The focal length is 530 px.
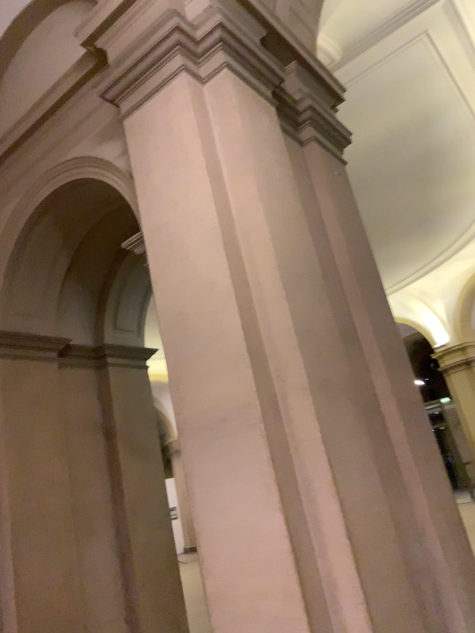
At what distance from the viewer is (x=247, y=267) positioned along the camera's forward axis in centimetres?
278

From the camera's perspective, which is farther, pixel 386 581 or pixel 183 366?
pixel 183 366

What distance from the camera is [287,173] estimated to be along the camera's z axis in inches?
129

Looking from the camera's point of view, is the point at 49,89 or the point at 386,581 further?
the point at 49,89

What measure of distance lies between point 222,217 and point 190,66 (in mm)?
1026

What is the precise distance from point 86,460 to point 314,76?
3.79 m

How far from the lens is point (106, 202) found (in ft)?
14.5

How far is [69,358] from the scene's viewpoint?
477 centimetres

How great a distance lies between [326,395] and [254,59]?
7.25 ft

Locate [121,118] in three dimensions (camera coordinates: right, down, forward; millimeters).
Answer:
(-767, -1273, 3521)

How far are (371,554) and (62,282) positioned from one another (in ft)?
11.7

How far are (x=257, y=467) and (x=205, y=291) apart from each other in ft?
3.00

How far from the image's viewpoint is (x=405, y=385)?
11.6 feet

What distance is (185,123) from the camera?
118 inches

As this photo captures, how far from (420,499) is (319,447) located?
1.17 meters

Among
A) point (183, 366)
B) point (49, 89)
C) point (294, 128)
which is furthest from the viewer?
point (49, 89)

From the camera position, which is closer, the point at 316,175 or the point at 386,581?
the point at 386,581

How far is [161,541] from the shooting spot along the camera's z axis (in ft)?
15.6

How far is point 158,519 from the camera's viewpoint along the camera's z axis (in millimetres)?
4836

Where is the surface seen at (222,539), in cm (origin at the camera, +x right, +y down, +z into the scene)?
(-6, 106, 245)

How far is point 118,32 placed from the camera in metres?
3.51

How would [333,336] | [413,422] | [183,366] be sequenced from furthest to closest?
1. [413,422]
2. [333,336]
3. [183,366]

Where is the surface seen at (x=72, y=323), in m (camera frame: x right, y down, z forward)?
(-1.54, 0.13, 4.96)
